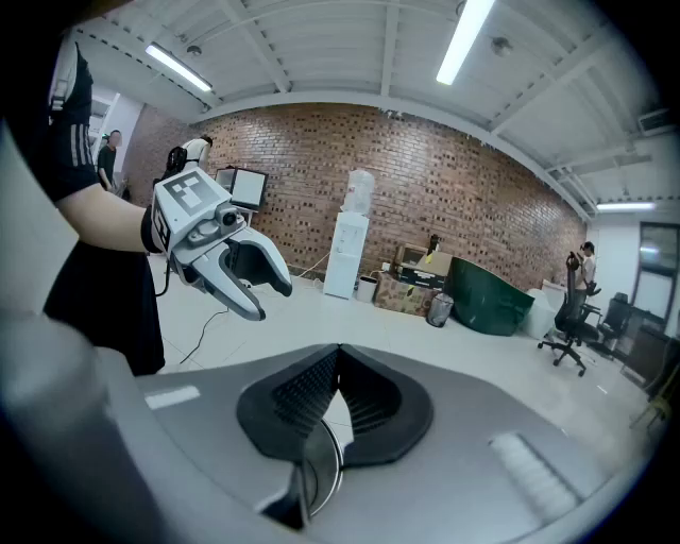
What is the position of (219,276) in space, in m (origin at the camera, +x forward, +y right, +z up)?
(0.150, -0.131, -0.011)

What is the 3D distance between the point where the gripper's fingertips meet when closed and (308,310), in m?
1.173

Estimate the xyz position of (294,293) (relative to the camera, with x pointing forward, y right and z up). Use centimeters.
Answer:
(147.3, -42.9, -26.0)

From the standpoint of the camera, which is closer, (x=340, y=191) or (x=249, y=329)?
(x=249, y=329)

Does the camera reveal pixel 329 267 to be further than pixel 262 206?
No

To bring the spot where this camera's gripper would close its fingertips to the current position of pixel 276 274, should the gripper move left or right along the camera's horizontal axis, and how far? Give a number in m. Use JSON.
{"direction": "left", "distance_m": 0.073}

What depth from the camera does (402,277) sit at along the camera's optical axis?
1.522 metres

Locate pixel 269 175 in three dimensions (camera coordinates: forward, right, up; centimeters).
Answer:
(188.2, -94.9, 121.5)

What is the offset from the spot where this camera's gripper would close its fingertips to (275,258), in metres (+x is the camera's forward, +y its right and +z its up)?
(0.099, -0.079, 0.063)

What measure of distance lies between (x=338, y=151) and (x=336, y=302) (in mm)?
1782

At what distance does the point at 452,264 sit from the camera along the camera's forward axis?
1.494 metres

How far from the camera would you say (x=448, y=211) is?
1707 mm

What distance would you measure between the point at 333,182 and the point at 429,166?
48.27 inches

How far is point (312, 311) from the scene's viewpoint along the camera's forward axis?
121.9cm

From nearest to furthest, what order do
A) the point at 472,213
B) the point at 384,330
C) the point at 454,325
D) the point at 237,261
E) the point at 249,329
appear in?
the point at 237,261
the point at 249,329
the point at 384,330
the point at 454,325
the point at 472,213

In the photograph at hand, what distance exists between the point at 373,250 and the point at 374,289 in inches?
20.15

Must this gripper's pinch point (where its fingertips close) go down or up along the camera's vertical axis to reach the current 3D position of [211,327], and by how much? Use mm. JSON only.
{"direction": "down", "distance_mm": 290}

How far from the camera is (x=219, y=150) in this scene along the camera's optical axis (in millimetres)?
1872

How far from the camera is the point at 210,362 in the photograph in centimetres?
51.5

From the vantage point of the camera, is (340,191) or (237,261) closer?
(237,261)

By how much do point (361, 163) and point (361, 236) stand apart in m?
0.997

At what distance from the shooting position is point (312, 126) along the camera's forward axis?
1.701 meters

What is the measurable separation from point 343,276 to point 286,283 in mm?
1388

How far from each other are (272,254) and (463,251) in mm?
2290

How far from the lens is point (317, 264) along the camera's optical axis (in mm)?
1998

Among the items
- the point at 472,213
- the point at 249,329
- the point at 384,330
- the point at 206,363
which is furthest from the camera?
the point at 472,213

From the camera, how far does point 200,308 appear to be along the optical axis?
83.0 centimetres
